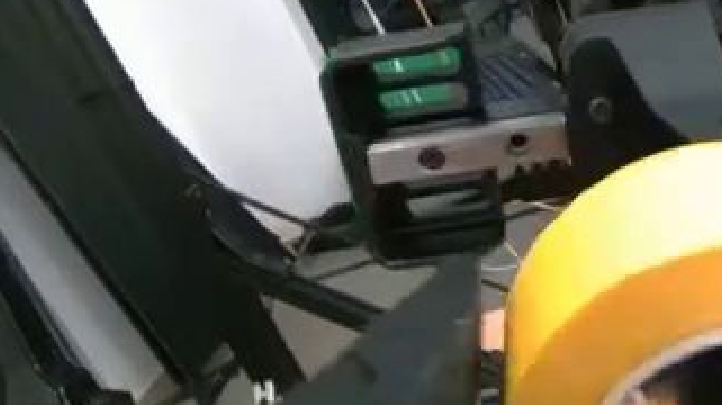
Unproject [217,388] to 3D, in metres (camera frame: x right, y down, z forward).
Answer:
(-0.555, 0.741, 3.154)

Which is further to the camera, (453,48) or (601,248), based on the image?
(453,48)

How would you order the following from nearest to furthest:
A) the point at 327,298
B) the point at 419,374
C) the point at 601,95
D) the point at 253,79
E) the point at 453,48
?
the point at 419,374
the point at 601,95
the point at 453,48
the point at 327,298
the point at 253,79

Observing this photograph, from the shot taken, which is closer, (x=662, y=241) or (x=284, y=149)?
(x=662, y=241)

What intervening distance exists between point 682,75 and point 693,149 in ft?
0.156

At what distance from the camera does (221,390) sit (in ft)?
10.267

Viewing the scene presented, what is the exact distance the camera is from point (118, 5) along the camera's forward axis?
10.850 feet

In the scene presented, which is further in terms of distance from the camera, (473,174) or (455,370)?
(473,174)

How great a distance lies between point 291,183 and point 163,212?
3.087m

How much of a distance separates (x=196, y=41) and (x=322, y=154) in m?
0.801

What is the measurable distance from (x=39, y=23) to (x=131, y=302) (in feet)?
8.188

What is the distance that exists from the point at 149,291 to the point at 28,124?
73.6cm

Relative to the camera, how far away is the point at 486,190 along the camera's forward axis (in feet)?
0.592

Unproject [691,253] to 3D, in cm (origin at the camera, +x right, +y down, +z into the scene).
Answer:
(3.3, 0.5, 7.0)

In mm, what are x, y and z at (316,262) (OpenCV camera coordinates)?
(-196, 281, 3631)

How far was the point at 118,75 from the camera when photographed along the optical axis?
0.619 meters

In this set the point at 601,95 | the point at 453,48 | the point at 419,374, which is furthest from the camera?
the point at 453,48

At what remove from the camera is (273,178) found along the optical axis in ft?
12.096

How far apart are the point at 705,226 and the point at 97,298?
3.130 m

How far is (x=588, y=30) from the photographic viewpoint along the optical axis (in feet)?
0.448

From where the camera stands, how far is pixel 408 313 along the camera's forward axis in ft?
0.285

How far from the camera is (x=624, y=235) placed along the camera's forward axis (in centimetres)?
7.9

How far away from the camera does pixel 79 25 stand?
596 mm
